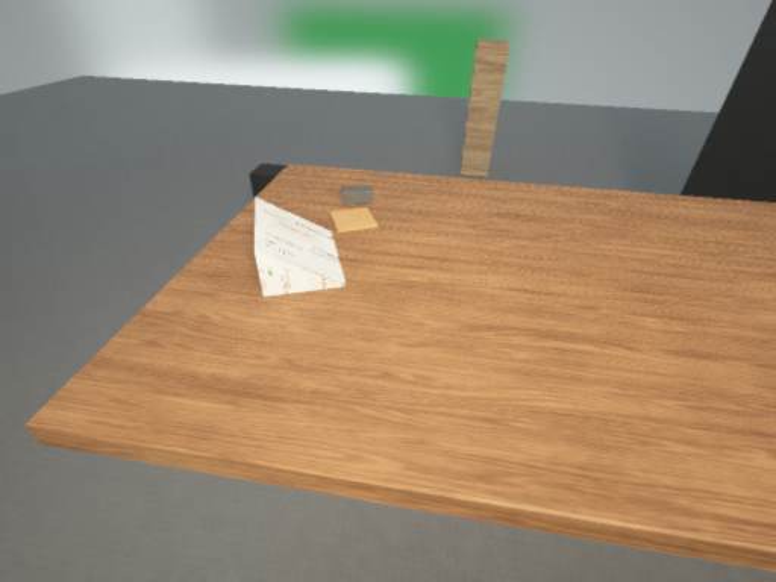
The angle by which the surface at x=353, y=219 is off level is 1°.
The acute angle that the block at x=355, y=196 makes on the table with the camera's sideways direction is 8°.
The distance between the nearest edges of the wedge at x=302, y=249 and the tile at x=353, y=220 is 0.4 in.
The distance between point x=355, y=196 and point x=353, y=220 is 2.5 in.
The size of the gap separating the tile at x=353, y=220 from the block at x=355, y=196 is 0.8 in.
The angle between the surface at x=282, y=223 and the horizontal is 33°.
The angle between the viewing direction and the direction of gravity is 53°.
